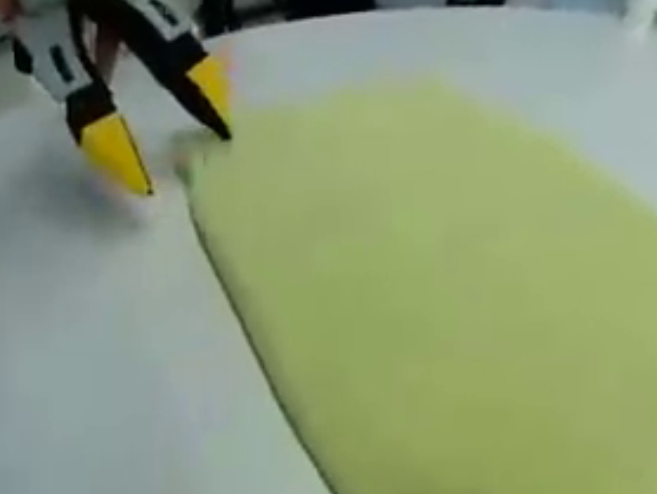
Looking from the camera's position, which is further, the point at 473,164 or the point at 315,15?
the point at 315,15

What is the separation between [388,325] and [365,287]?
0.88 inches

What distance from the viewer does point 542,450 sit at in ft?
0.430

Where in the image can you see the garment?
[525,341]

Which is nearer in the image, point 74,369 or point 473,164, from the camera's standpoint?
point 74,369

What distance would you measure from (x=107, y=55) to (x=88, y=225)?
4.38 inches

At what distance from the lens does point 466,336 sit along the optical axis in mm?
170

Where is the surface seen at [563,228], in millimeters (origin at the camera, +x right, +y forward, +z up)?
(112, 223, 12)

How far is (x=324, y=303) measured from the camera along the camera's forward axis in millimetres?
190

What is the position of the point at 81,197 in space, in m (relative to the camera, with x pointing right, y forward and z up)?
(-0.160, 0.293, 0.038)

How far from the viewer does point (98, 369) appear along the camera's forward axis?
0.596 ft

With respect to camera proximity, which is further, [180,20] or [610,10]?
[610,10]

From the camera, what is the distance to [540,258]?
204mm

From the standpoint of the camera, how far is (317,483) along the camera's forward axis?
0.454 feet

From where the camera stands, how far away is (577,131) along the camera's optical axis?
32.5 cm

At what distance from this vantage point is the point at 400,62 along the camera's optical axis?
44.5 cm

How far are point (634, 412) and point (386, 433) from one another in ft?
0.277

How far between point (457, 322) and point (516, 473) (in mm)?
63
